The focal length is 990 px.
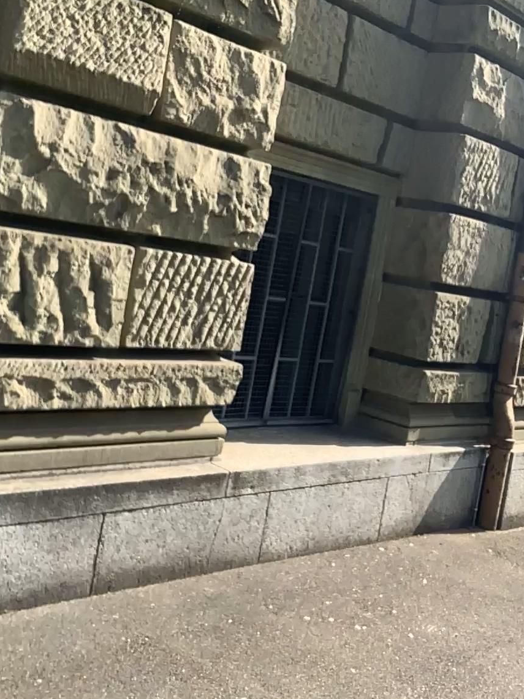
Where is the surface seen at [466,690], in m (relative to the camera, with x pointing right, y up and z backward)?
(0.85, -1.40, -4.16)

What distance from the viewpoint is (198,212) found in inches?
180

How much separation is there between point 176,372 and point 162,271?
50 centimetres

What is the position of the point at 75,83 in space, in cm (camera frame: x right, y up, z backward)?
(-75, 107, -394)

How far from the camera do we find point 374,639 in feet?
14.6

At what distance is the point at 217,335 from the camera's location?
485 centimetres

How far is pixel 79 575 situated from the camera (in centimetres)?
432

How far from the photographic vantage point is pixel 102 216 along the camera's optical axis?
165 inches

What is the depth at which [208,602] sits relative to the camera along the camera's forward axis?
14.7 ft

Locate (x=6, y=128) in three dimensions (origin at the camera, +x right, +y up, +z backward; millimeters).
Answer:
(-989, 854, -3833)

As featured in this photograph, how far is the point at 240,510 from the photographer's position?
16.3 feet

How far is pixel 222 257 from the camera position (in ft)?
15.7

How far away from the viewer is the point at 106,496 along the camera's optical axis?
172 inches
